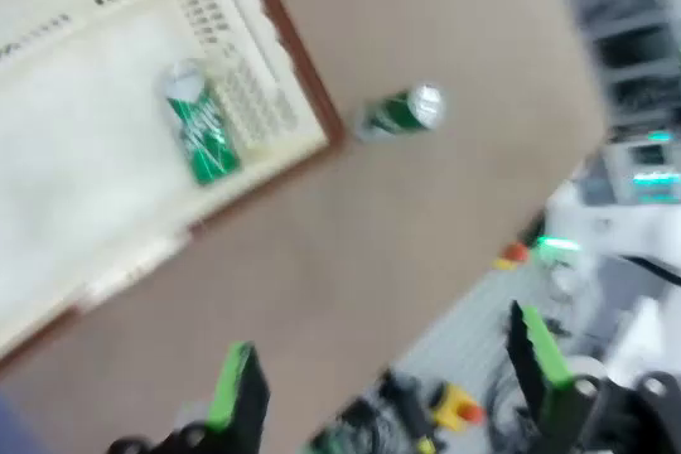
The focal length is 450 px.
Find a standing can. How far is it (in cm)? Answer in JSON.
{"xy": [401, 112], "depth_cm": 51.6}
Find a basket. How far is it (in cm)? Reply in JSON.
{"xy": [281, 33], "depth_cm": 33.3}
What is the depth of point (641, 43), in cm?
239.4
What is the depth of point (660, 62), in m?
2.25
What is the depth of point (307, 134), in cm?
38.5
